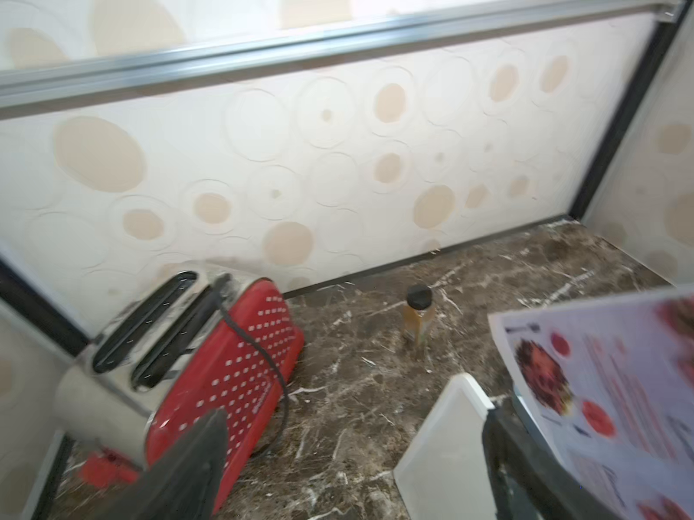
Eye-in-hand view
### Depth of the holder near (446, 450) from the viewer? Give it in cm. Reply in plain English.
The camera is 28.5 cm from the holder near (446, 450).

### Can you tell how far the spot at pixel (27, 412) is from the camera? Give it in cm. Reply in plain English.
Close to 48.1 cm.

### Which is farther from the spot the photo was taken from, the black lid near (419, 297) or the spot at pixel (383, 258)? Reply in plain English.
the spot at pixel (383, 258)

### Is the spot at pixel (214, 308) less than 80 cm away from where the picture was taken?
Yes

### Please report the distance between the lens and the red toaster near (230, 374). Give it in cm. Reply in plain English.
That's 35.7 cm.

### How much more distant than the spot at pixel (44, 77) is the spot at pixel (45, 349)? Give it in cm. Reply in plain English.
19.5 cm.

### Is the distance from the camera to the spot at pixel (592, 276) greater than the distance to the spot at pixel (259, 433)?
Yes

